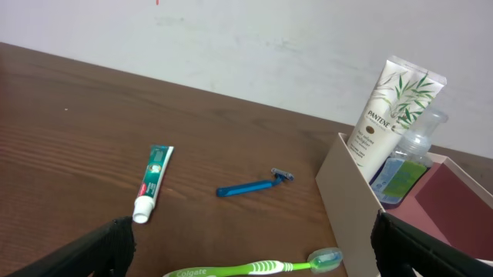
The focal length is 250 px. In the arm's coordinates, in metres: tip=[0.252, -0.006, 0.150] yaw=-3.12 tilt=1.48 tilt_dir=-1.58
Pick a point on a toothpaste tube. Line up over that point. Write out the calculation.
Toothpaste tube: pixel (152, 183)
Where the gripper would land: below the image
Gap right in the image: about -0.077 m
Gap up in the image: about 0.160 m
Image right, in the arm's axes = (cos(yaw), sin(yaw)) = (cos(-3.12), sin(-3.12)) = (-1.000, -0.022)
Image up, in the arm's axes = (-sin(yaw), cos(yaw)) = (0.022, -1.000)
Move = gap right * image right + gap up * image up = -0.077 * (-1.000, -0.022) + 0.160 * (0.022, -1.000) = (0.081, -0.158) m
Goal = tip + move = (0.252, -0.006) + (0.081, -0.158) = (0.333, -0.164) m
Length of the move = sqrt(0.081^2 + (-0.158)^2) = 0.178 m
Already lined up (within 0.02 m)? 0.178 >= 0.02, so no
